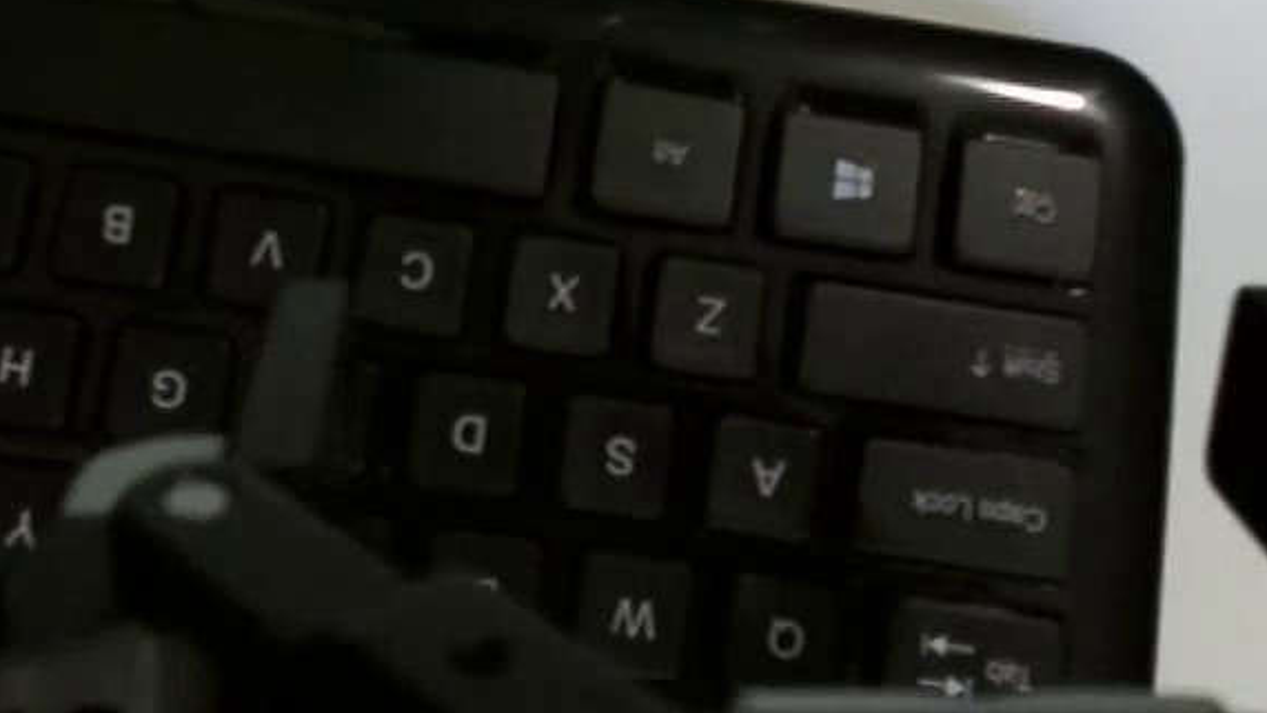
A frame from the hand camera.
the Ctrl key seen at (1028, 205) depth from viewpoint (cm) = 21.0
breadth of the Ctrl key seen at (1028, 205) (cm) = 1.9
